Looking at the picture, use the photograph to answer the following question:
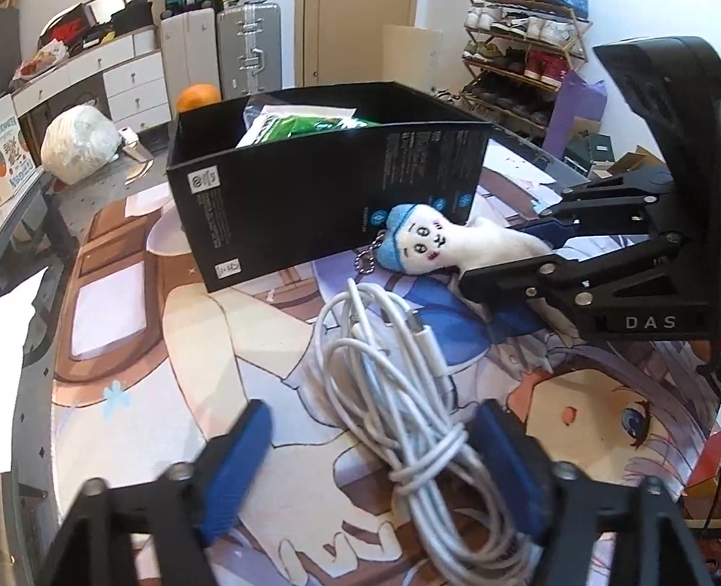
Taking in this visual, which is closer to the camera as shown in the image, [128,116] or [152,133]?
[152,133]

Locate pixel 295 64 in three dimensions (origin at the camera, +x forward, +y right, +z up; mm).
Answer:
(1910, -470, 1615)

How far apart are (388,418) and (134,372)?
0.121 meters

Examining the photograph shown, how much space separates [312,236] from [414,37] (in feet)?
1.222

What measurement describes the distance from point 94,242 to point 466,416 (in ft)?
0.934

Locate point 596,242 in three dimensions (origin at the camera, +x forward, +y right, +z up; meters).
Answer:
(0.222, 0.193, 0.045)

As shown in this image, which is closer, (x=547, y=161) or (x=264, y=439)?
(x=264, y=439)

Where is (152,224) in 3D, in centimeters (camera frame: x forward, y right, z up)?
(21.5, -15.9, 5.5)

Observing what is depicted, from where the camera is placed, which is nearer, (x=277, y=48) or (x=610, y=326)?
(x=610, y=326)

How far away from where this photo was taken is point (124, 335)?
14.5 centimetres

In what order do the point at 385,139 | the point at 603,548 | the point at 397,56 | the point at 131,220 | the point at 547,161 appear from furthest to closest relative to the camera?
the point at 397,56, the point at 547,161, the point at 131,220, the point at 385,139, the point at 603,548

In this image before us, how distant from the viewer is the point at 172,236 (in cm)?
20.3

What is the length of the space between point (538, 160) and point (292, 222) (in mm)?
330

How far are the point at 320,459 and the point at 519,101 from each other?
1.820 m

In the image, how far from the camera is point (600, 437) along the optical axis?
114 mm

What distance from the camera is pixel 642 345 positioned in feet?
0.497

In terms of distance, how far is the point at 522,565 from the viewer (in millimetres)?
73

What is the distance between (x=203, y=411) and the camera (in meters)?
0.121

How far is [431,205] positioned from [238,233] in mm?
114

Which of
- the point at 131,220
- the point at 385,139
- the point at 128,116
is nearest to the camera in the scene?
the point at 385,139

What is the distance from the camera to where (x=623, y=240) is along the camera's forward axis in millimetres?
229

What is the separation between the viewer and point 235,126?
0.690 ft

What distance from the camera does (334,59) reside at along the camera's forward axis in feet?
6.537
